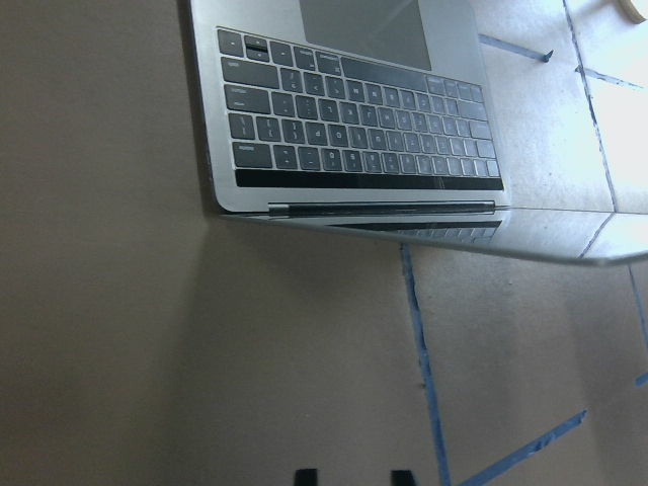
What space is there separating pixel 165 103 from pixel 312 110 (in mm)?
100

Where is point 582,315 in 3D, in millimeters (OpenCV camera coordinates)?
(277, 75, 505)

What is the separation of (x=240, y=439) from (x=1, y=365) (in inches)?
4.85

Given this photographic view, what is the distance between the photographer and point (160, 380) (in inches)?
9.54

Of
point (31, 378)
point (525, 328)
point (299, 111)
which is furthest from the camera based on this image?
point (525, 328)

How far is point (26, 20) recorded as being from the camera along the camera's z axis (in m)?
0.238

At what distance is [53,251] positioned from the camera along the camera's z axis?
22.6cm

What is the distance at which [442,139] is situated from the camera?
406mm

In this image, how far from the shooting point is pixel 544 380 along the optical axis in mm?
441

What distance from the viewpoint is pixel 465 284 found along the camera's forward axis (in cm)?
40.1

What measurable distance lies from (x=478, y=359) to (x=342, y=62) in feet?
0.859

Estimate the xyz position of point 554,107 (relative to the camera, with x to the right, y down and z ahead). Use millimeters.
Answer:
(274, -165, 561)

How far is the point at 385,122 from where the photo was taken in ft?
1.208

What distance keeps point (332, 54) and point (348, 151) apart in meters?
0.076

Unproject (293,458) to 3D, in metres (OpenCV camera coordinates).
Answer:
(-0.018, 0.125, 0.277)

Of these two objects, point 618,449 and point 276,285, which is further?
point 618,449

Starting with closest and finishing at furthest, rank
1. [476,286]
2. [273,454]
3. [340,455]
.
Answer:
[273,454]
[340,455]
[476,286]

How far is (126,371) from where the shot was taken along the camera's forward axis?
0.234 metres

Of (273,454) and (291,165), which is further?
(291,165)

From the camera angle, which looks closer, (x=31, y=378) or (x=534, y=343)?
(x=31, y=378)

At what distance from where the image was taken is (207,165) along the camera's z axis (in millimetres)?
281

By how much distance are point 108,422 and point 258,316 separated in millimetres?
95

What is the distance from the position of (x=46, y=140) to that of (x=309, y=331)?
0.180 metres
